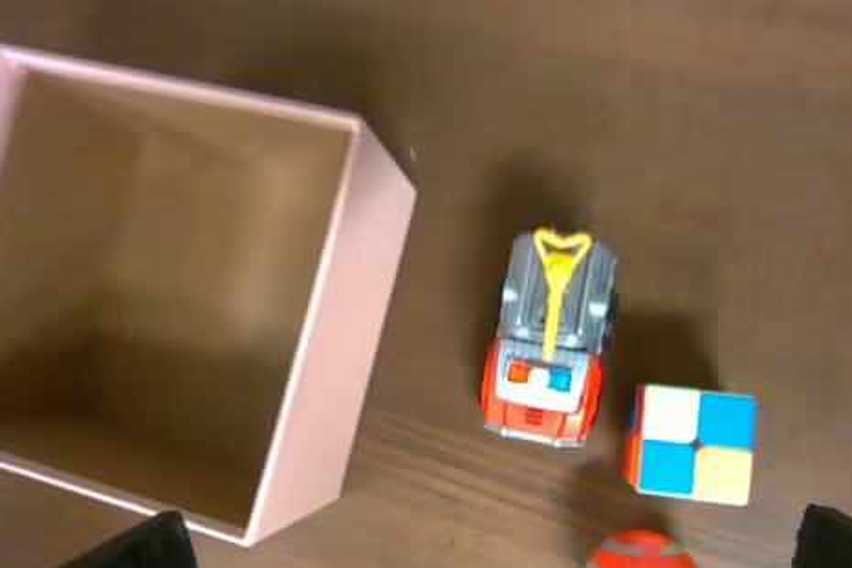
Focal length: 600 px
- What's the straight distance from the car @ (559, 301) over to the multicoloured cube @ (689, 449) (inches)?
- 4 inches
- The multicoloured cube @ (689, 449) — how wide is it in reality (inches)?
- 2 inches
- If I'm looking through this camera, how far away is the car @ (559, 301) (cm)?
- 27 centimeters
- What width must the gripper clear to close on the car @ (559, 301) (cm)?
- 5 centimeters
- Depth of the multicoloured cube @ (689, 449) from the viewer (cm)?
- 27 centimeters
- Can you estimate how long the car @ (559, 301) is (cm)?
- 10 centimeters
